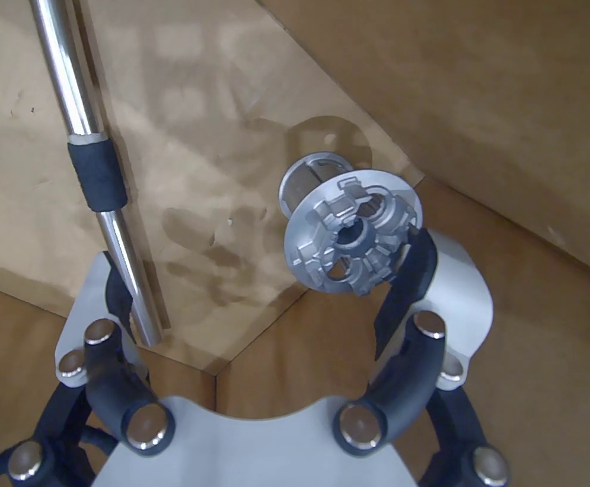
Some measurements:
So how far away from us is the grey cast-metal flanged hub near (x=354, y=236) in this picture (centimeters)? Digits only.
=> 12.8
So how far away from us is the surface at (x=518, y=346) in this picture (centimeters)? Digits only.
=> 11.7
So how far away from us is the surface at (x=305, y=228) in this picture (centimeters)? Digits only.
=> 11.8
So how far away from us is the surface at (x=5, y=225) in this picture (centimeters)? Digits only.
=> 13.3
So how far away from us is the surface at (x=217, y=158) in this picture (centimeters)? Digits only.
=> 14.2
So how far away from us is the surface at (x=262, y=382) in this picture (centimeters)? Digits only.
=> 20.4
